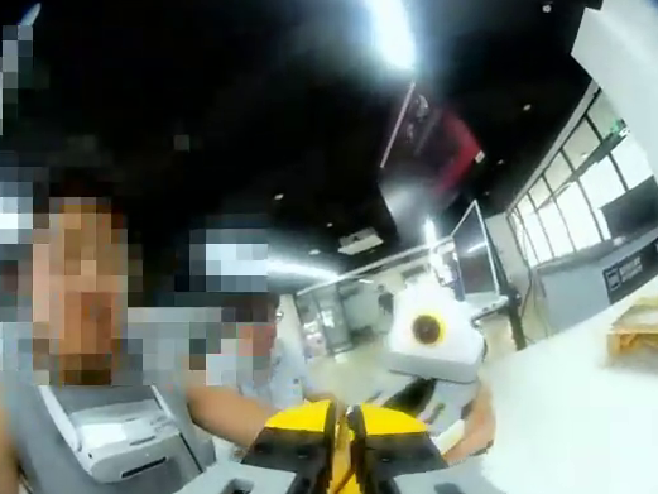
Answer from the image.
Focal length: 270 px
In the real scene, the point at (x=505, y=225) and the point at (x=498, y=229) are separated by 0.2m, point to point.
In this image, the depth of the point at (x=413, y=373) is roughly 0.2m.
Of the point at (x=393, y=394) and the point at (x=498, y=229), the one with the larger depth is the point at (x=498, y=229).
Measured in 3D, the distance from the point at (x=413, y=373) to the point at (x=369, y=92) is 2.3m.
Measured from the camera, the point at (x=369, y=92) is 1.9m away.
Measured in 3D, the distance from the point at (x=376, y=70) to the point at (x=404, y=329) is 2.2m.
